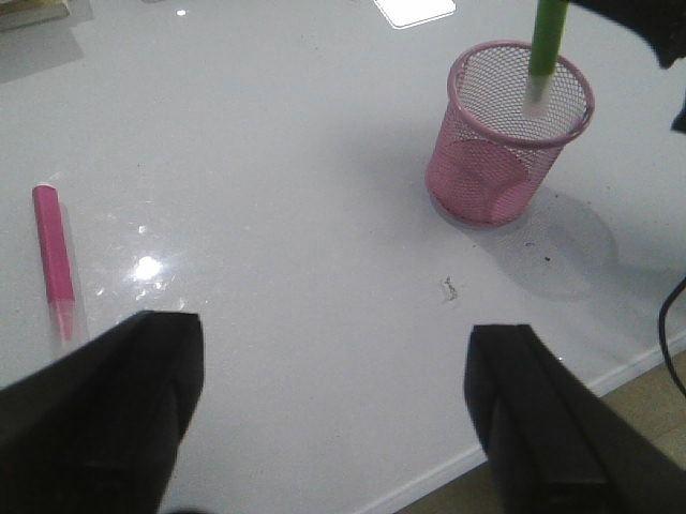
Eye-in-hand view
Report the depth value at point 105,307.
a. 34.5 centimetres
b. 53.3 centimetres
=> a. 34.5 centimetres
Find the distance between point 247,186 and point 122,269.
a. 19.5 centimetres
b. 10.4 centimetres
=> b. 10.4 centimetres
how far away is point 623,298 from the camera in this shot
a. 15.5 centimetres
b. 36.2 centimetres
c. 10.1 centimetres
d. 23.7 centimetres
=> b. 36.2 centimetres
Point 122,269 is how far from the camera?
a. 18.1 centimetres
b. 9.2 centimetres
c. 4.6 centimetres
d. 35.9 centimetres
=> d. 35.9 centimetres
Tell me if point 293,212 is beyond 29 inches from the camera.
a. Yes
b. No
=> b. No
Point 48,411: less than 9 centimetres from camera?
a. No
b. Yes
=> b. Yes
